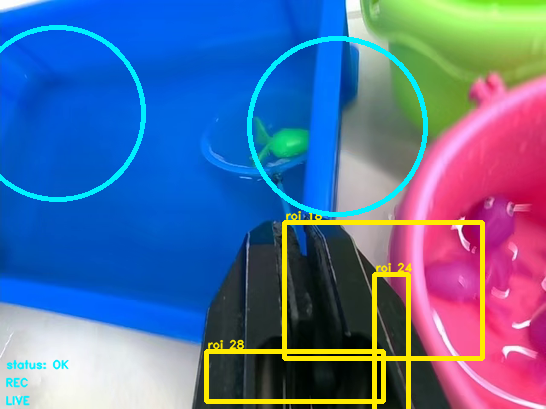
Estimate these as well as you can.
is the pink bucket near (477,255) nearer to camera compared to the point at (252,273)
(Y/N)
N
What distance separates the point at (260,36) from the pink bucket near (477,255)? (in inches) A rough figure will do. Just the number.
7
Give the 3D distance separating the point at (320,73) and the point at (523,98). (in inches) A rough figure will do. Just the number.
3
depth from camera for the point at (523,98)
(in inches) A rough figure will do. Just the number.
4
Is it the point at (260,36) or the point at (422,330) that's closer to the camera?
point at (422,330)
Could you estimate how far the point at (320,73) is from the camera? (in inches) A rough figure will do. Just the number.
5
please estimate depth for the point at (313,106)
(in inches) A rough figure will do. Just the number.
5
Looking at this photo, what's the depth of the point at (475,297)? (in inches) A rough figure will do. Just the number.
6
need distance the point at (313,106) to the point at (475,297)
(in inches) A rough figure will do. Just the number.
4
